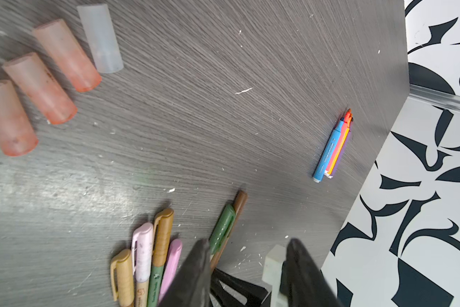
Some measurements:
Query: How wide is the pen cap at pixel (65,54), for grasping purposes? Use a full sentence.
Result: The estimated width of the pen cap at pixel (65,54) is 1.6 centimeters.
